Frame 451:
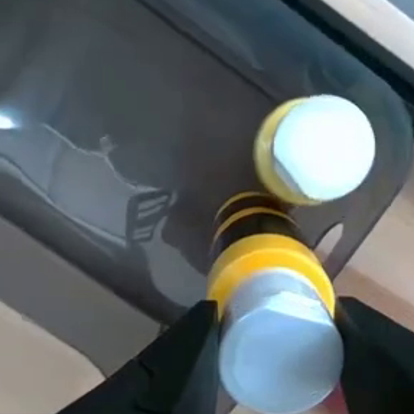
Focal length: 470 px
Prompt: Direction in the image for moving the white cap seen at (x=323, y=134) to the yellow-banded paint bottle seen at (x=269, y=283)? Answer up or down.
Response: down

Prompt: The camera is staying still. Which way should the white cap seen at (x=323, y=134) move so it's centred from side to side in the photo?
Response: left

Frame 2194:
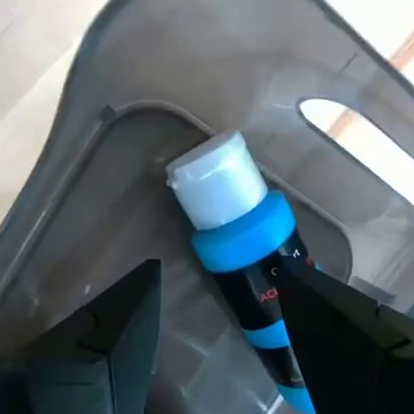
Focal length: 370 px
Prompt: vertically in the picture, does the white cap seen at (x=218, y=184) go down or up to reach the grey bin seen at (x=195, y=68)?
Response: up

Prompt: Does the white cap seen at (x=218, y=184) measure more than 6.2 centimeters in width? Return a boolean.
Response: false

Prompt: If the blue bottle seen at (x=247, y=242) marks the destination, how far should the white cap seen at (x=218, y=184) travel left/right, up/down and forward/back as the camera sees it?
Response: right by 0.9 centimeters, then down by 1.8 centimeters, then back by 0.0 centimeters

